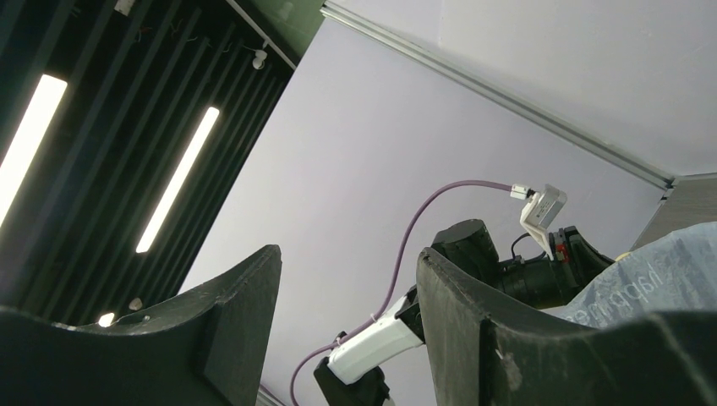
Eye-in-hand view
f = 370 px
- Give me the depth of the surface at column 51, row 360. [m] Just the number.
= 0.042
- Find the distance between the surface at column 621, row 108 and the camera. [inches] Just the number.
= 26.6
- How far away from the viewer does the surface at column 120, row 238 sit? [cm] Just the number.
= 240.6
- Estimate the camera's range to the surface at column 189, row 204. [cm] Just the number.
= 286.9
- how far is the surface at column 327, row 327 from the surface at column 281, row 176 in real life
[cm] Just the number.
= 43.6
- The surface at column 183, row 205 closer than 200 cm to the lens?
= No
